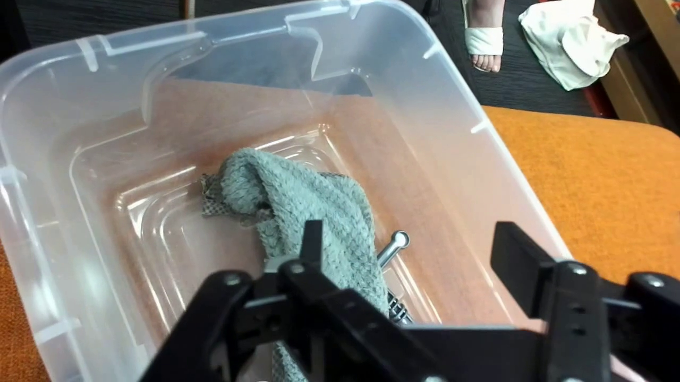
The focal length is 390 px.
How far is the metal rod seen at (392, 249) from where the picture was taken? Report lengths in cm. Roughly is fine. 33 cm
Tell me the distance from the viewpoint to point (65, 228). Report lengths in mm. 195 mm
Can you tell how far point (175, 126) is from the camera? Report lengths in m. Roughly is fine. 0.26 m
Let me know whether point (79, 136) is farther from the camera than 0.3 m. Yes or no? no
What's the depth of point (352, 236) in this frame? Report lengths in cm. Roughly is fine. 27 cm
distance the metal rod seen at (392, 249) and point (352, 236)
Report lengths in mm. 73 mm
